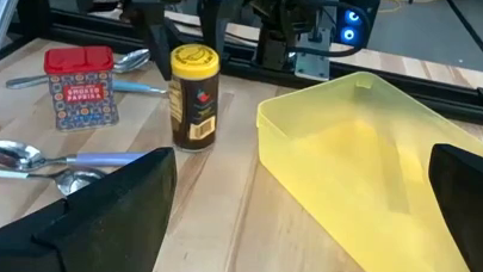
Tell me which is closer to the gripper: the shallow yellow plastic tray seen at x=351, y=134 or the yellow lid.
the yellow lid
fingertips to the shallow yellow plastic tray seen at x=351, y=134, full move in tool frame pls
3.3 inches to the right, then 6.2 inches down, then 14.1 inches forward
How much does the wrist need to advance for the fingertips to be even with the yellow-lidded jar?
roughly 10.3 inches
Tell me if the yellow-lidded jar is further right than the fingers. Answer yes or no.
no
